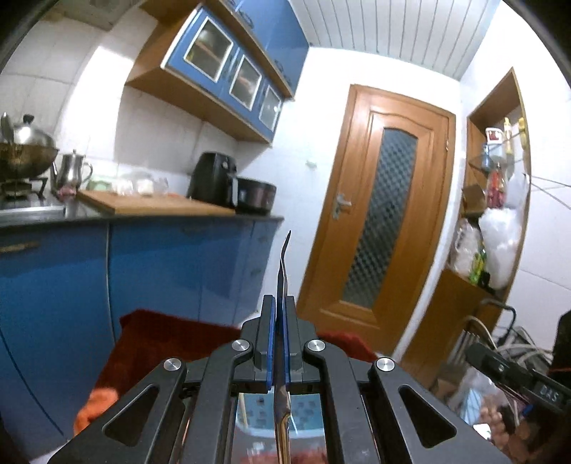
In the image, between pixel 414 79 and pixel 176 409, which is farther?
pixel 414 79

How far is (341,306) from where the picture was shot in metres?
1.500

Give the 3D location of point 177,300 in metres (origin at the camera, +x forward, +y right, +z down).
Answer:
(0.778, -0.406, 0.219)

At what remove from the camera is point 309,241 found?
1543 mm

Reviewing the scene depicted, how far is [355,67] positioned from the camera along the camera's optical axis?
1259mm

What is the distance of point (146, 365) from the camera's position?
0.277 m

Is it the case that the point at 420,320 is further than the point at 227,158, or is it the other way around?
the point at 420,320

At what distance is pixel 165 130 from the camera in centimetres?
97.1

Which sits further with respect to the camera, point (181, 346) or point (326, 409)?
point (181, 346)

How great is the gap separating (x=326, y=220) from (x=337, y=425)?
4.848 feet

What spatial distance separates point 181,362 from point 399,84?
1.934 metres

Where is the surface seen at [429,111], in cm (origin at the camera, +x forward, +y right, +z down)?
(113.2, 109.7, -97.9)

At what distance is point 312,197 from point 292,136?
48.7 centimetres

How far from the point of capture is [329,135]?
141.1cm

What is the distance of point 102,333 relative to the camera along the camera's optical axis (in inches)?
17.76

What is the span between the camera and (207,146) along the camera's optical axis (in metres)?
1.331

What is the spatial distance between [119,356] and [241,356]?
359 mm

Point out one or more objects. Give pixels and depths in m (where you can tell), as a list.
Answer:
- kettle (73,170)
- cutting board (150,203)
- door (375,221): 1.378 m
